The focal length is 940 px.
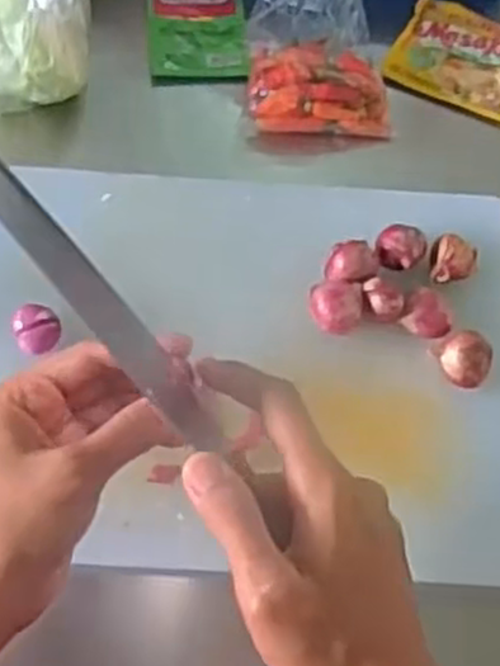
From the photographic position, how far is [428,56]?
0.624 m

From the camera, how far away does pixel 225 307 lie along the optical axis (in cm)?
51.3

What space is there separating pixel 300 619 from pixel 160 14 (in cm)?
45.1

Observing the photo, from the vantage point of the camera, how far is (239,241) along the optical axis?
1.749 ft

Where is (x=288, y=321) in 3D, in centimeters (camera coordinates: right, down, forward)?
(2.1, -0.7, 51.4)

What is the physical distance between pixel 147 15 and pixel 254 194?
17.1 centimetres

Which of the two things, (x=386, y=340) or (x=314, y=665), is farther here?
(x=386, y=340)

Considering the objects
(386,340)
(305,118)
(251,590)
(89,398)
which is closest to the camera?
(251,590)

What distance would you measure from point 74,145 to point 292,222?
158mm

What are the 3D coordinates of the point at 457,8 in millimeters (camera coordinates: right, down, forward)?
(142, -224, 646)

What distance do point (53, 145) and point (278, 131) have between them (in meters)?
0.144

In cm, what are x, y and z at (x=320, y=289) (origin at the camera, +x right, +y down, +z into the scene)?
(3.8, -2.4, 51.0)

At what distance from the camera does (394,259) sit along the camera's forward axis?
527 millimetres

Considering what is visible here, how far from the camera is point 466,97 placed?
0.620 meters

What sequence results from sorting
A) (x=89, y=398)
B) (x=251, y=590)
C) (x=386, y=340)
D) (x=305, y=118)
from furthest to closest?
(x=305, y=118), (x=386, y=340), (x=89, y=398), (x=251, y=590)

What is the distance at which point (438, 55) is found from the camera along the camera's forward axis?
0.629 m

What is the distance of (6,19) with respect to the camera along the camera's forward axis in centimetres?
52.5

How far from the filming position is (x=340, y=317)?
503mm

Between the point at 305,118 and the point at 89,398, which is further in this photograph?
the point at 305,118

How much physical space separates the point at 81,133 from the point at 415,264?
23.2cm

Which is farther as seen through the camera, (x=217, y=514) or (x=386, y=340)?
(x=386, y=340)

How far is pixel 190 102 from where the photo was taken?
2.021 ft
